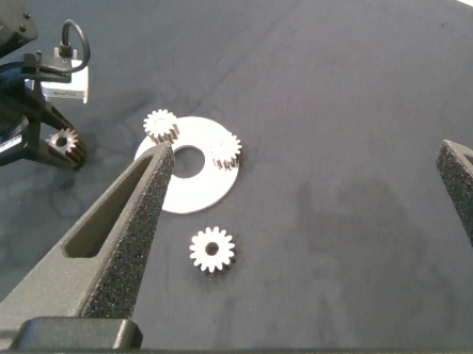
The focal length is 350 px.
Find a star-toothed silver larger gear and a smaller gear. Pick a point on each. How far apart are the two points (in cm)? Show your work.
Star-toothed silver larger gear: pixel (66, 141), depth ≈ 44.4 cm
Smaller gear: pixel (213, 247), depth ≈ 42.1 cm
Difference in the image plane ≈ 23.4 cm
Depth difference = 44.4 - 42.1 = 2.3 cm
Straight-line distance = sqrt(difference in the image plane^2 + depth difference^2) = sqrt(23.4^2 + 2.3^2) = 23.5 cm
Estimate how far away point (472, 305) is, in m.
0.394
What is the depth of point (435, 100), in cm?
51.3
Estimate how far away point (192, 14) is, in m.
0.587
